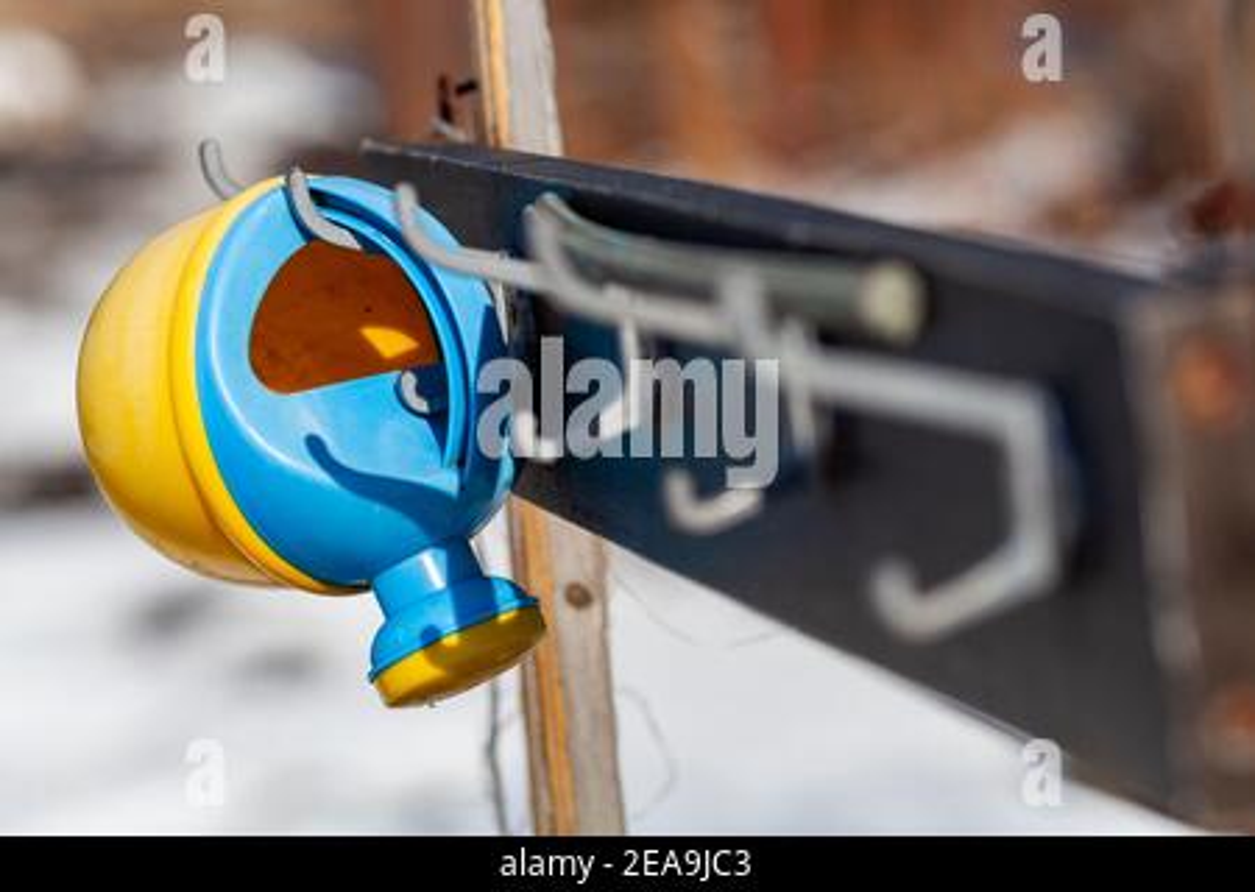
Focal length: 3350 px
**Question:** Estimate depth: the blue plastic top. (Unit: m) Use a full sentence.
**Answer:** The camera is separated from the blue plastic top by 1.002 meters.

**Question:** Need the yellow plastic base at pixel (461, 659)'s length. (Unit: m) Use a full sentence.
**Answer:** In the real world, the longest dimension of the yellow plastic base at pixel (461, 659) is about 0.053 meters.

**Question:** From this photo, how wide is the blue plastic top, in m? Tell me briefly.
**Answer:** In reality, the blue plastic top is 0.115 meters wide.

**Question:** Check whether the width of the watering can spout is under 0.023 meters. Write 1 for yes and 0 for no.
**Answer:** 0

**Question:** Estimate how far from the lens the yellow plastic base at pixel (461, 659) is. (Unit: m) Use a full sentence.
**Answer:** Relative to the camera, the yellow plastic base at pixel (461, 659) sits at a depth of 0.991 meters.

